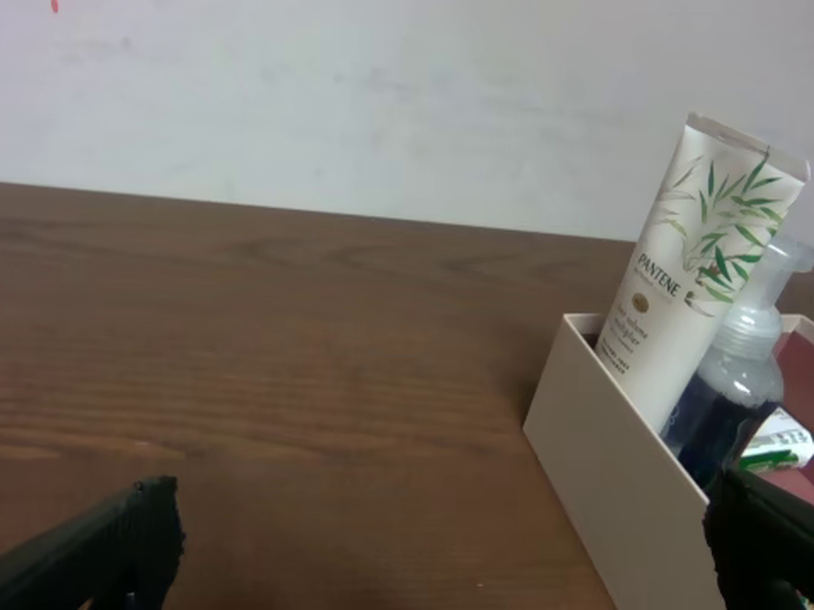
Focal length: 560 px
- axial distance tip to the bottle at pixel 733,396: 16cm.
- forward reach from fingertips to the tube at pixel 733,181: 16cm.
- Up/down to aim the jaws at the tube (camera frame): Up.
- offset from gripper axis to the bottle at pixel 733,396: Right 15cm and down 9cm.
